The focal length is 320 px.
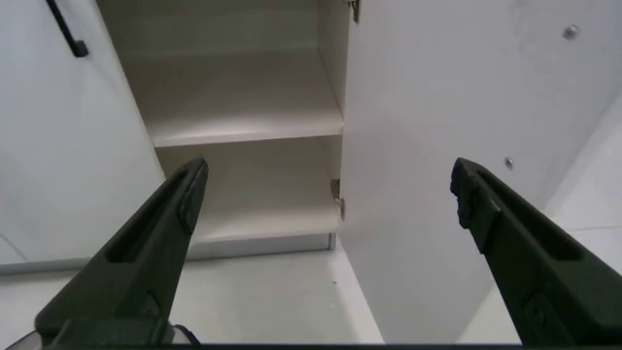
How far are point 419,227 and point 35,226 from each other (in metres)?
0.781

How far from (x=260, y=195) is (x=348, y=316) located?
14.39 inches

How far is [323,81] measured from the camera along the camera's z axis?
752 millimetres

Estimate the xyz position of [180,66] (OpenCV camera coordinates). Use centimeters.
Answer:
(-33.7, -28.5, 83.9)

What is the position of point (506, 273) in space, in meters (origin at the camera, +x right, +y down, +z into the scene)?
(0.057, 0.029, 0.090)

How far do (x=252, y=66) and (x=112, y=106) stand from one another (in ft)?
1.293

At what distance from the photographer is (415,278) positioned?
0.415 meters

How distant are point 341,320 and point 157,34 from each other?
88.7cm

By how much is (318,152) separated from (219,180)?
0.966 ft

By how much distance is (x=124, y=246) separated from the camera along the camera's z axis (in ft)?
0.264

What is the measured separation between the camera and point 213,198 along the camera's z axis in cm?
84.2

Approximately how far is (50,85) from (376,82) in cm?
49.5

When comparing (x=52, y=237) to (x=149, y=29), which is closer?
(x=52, y=237)

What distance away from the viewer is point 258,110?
65.6cm

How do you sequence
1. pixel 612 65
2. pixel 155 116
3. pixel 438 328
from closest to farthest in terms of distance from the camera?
pixel 612 65 → pixel 438 328 → pixel 155 116

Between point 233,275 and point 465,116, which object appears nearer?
point 465,116

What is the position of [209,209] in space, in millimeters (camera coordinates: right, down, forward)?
(-252, 90, 818)

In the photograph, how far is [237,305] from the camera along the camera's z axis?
0.760m

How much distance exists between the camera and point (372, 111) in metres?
0.456

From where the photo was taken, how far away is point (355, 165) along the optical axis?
568 mm

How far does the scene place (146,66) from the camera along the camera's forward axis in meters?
0.842

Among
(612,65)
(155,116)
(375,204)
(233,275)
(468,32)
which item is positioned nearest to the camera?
(612,65)

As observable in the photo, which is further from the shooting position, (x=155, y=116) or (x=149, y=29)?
(x=149, y=29)
